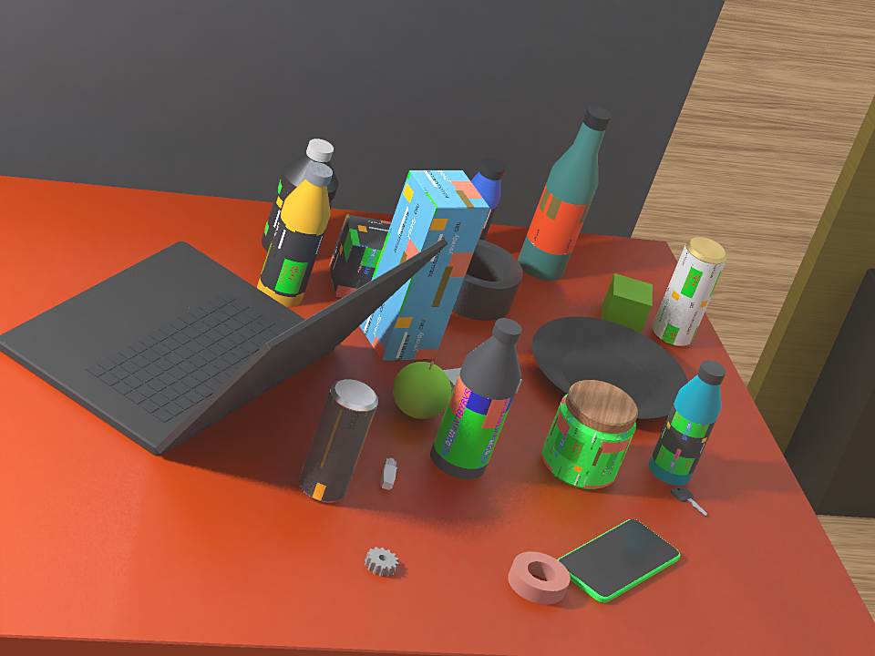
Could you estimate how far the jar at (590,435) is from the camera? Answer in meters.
It's about 3.50 metres away.

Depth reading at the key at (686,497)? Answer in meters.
3.58 metres or so.

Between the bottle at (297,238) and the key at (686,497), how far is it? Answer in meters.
They're about 0.54 metres apart.

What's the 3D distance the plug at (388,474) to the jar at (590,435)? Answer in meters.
I'd say 0.24 metres.

